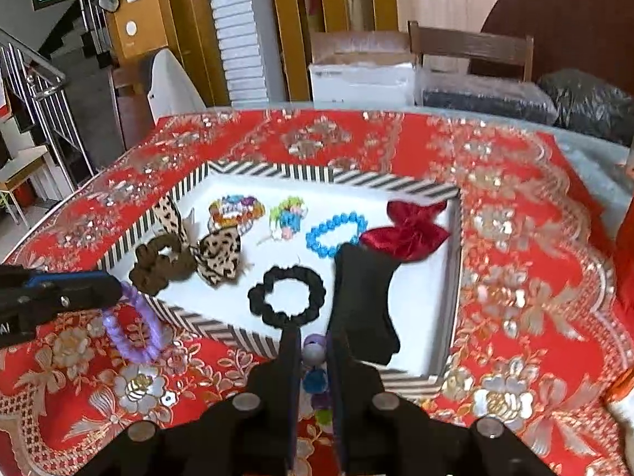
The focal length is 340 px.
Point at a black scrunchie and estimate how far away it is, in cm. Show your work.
Position in the image: (306, 275)
Endpoints: (249, 302), (325, 290)
Size in pixels = √((325 − 249)² + (302 − 290)²) = 77 px
True size ≈ 6.4 cm
Distance = focal length × true size / size in pixels = 340 × 6.4 / 77 = 28.3 cm
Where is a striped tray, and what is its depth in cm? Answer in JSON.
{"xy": [422, 315], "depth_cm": 25.8}
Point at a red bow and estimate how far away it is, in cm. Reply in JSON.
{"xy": [416, 238], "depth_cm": 29.3}
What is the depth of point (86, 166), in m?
2.113
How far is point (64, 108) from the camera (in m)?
1.749
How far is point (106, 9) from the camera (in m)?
0.983
